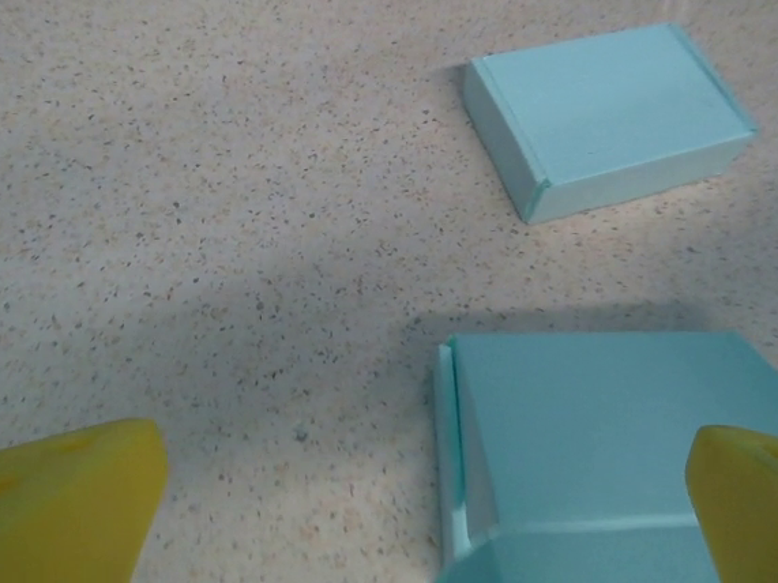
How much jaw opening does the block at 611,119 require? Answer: About 11.1 cm
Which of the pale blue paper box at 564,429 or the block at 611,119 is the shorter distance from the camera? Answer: The pale blue paper box
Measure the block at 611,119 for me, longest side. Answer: About 16.1 cm
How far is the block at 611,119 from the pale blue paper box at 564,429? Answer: About 20.0 cm
